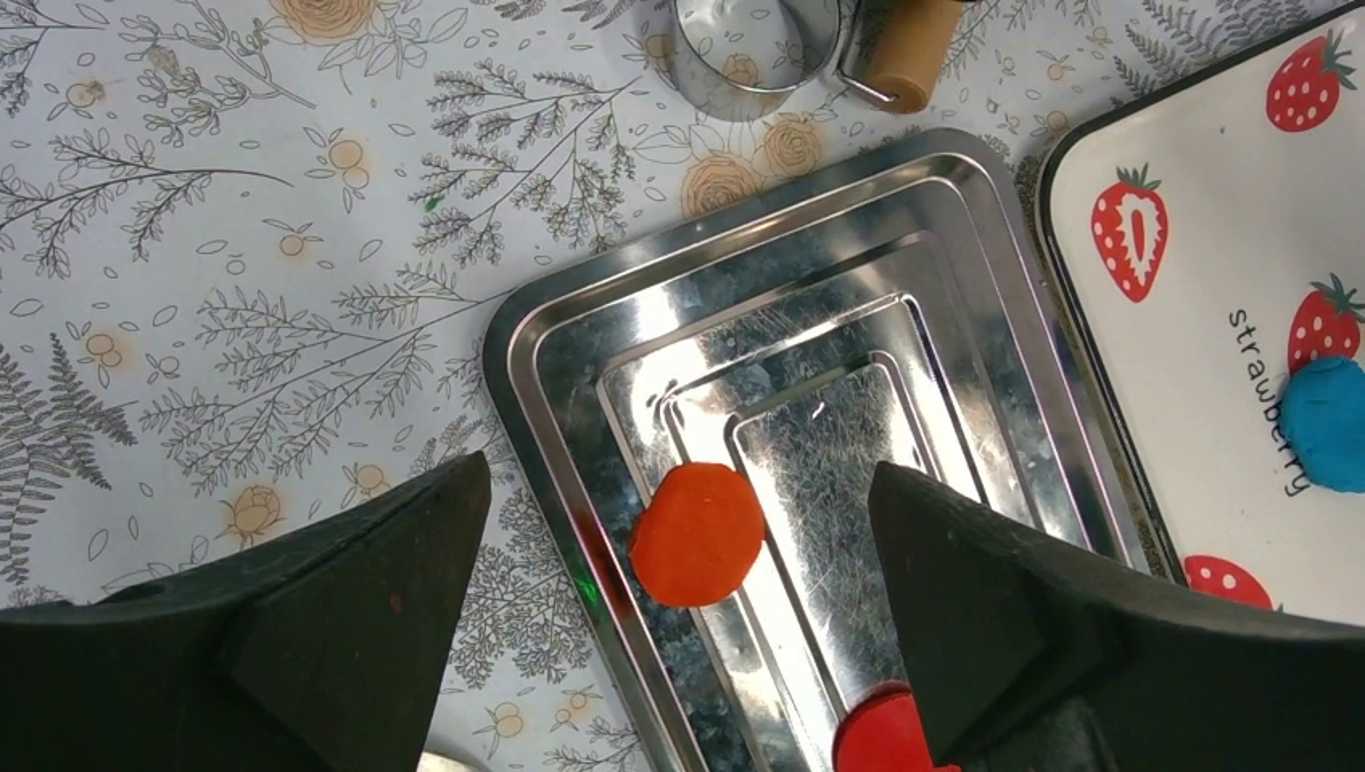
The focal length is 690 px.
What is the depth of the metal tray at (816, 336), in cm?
33.2
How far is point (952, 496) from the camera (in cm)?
11.8
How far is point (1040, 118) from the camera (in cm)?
34.2
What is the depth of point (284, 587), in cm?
7.8
